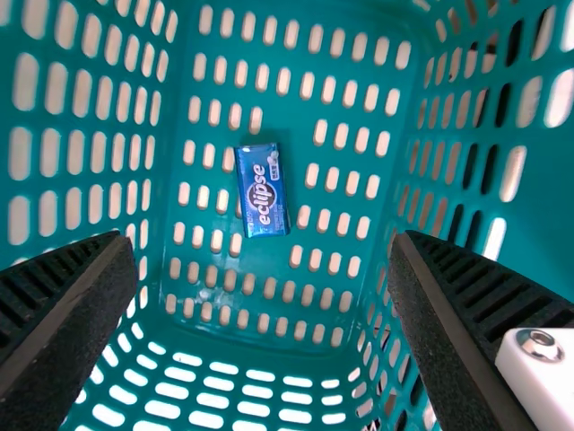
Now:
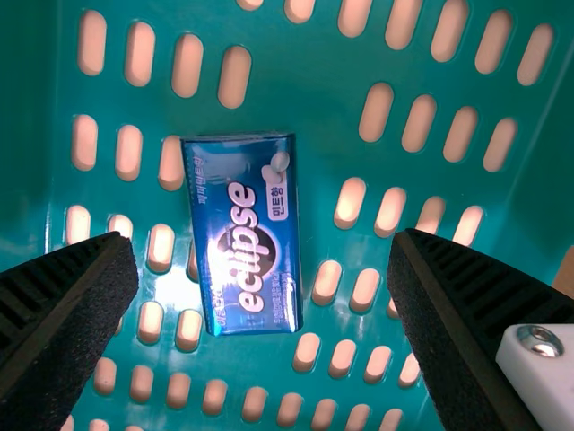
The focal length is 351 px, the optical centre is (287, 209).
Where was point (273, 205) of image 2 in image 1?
[272, 173]
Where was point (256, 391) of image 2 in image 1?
[270, 280]
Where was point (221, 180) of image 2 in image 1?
[250, 163]
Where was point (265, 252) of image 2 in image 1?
[270, 195]
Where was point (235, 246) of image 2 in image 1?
[257, 192]
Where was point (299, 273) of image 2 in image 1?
[286, 205]
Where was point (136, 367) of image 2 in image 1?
[209, 267]
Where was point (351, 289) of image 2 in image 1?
[316, 220]
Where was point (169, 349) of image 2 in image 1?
[226, 256]
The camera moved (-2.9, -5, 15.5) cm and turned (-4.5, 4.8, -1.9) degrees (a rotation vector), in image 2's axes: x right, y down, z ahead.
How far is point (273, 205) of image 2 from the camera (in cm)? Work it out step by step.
Match in image 1: (272, 173)
Lens distortion: small
Without the rotation = (272, 173) rotated by (4.5, -4.8, 1.9) degrees = (244, 144)
Parallax in y = 144 - 205 = -61 px
Pixels from centre = 144 - 209 = -65 px
Depth = (focal length * move down - pixels from centre * move ahead) / parallax = (351 * (-5) - (-65) * 15.5) / (-61) = (-1755 - (-1007.5)) / (-61) = -747.5 / (-61) = 12.3 cm
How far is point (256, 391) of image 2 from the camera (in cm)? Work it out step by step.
Match in image 1: (270, 280)
Lens distortion: small
Without the rotation = (270, 280) rotated by (4.5, -4.8, 1.9) degrees = (239, 251)
Parallax in y = 251 - 391 = -140 px
Pixels from centre = 251 - 209 = 42 px
Depth = (focal length * move down - pixels from centre * move ahead) / parallax = (351 * (-5) - 42 * 15.5) / (-140) = (-1755 - 651) / (-140) = -2406 / (-140) = 17.2 cm
